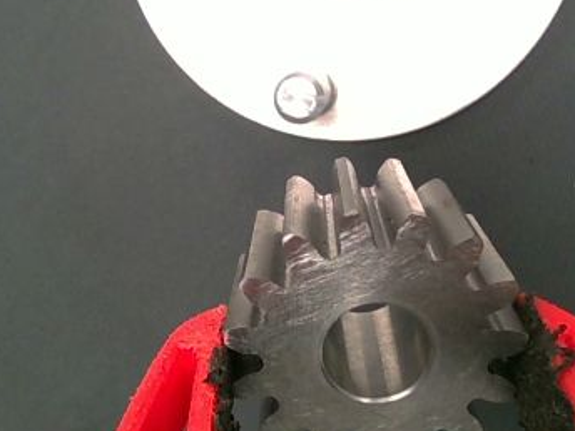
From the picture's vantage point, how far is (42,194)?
0.735 feet

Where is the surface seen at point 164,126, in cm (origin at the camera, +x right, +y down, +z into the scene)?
(-4.0, -2.9, 21.1)

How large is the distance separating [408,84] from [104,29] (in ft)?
0.322

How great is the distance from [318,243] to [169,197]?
0.466 feet

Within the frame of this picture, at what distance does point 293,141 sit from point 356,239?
0.419ft

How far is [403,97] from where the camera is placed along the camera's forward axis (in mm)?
190

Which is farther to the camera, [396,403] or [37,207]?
[37,207]

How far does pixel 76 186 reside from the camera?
0.727 ft

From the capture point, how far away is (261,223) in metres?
0.096

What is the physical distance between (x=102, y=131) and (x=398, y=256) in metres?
0.157

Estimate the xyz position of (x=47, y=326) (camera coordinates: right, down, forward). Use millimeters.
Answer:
(-86, 40, 238)

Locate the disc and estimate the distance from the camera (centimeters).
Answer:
[493, 12], 17.9 centimeters

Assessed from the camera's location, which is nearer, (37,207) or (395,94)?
(395,94)

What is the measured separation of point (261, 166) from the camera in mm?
209

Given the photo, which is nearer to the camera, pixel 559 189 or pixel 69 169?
pixel 559 189

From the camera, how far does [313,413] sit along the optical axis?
91 millimetres

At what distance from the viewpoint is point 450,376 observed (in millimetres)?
89

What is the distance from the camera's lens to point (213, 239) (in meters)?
0.219
